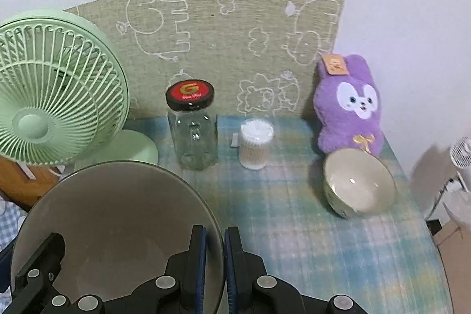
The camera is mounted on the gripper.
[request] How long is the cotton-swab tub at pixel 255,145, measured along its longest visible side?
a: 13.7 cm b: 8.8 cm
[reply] b
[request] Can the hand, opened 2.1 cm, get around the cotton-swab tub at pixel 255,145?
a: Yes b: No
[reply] b
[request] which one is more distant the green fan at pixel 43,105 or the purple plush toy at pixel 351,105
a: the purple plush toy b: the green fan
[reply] a
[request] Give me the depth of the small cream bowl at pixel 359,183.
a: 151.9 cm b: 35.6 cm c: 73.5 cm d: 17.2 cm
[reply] b
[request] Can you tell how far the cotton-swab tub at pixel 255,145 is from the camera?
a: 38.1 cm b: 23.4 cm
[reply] a
